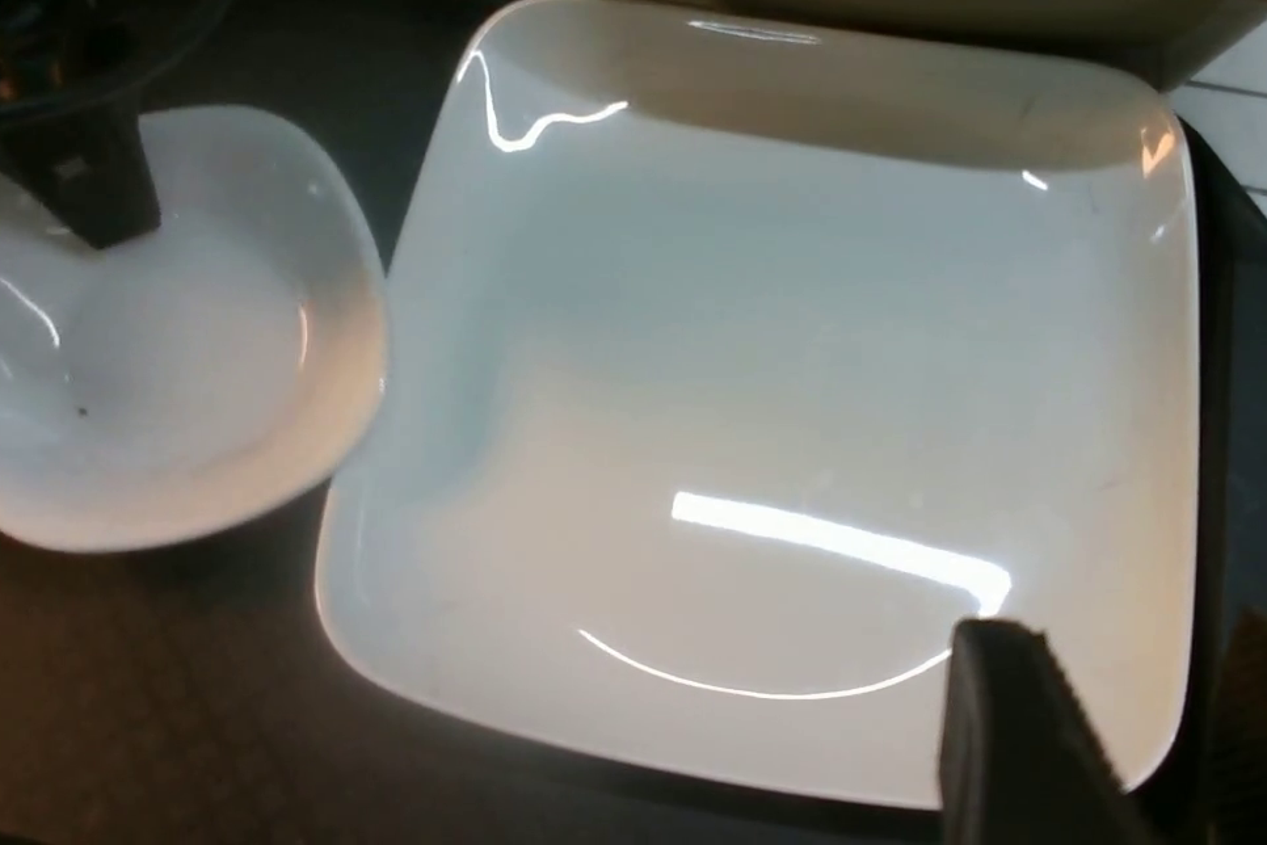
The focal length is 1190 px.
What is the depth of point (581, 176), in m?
0.393
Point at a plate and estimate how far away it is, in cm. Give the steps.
Pixel: (786, 423)
Edges: (730, 782), (830, 31)
Apparent size = sqrt((830 - 730)^2 + (782 - 31)^2) = 758 px
Real size ≈ 23.4 cm
Depth = focal length * real size / apparent size = 1190 * 23.4 / 758 = 36.7 cm
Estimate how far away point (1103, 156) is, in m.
0.385
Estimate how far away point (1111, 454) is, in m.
0.359
